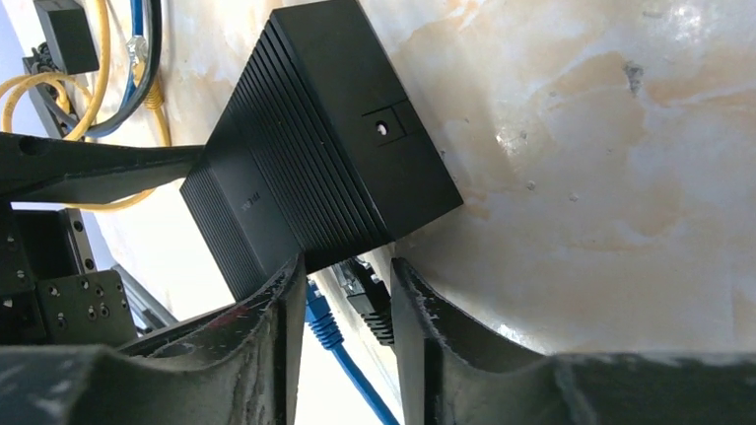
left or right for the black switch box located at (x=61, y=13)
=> left
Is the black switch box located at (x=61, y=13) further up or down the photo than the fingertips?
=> up
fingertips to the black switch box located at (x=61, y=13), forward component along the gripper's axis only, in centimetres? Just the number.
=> 23.2
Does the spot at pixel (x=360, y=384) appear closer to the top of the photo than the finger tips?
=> no
